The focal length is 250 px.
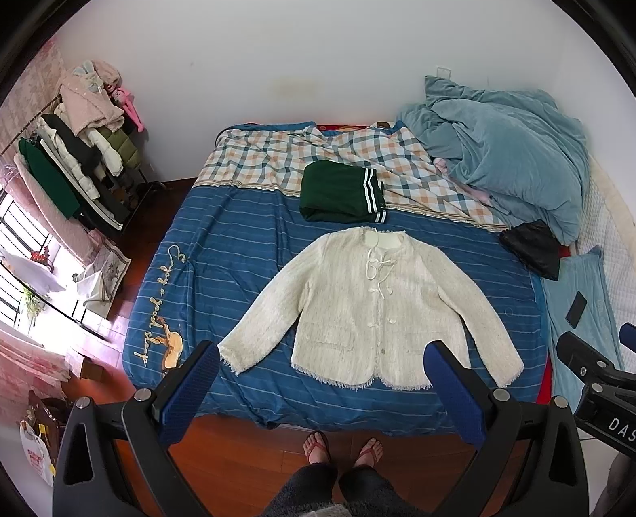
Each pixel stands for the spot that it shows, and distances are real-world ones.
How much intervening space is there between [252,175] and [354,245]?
0.588 meters

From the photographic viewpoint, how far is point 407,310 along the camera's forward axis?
671mm

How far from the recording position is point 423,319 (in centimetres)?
64.8

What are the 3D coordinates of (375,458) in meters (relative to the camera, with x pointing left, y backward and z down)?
(-0.226, -0.726, 0.796)

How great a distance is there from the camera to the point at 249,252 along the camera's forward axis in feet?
2.699

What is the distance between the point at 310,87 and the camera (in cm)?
108.2

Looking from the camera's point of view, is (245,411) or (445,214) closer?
(245,411)

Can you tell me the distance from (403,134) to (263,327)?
1031mm

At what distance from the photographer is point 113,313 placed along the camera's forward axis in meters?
1.156

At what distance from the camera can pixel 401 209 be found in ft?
2.950

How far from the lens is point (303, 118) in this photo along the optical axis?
1244 millimetres

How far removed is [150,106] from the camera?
3.688 ft

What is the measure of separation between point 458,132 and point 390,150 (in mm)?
332

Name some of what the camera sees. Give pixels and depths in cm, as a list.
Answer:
- folded green garment [342, 193]: 86.0 cm
- bed [237, 253]: 82.3 cm
- rumpled plush blue quilt [508, 156]: 66.0 cm

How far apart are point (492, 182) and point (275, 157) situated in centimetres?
96.4

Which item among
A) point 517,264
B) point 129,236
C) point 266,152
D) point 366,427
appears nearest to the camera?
point 366,427

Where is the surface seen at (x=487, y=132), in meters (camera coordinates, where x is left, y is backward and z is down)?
(-0.644, -0.691, -0.491)

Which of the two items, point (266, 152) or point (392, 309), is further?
point (266, 152)
